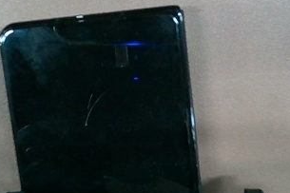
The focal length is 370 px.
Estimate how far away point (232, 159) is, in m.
0.158
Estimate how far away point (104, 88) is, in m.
0.138
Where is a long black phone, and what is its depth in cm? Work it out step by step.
Position in the image: (101, 140)
Edges: (17, 161), (195, 143)
Apparent span = √((195 - 17)² + (161 - 143)²) = 179 px
Actual span ≈ 6.9 cm
Depth = focal length · actual span / apparent span = 370 · 6.9 / 179 = 14.3 cm
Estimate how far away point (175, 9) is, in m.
0.137
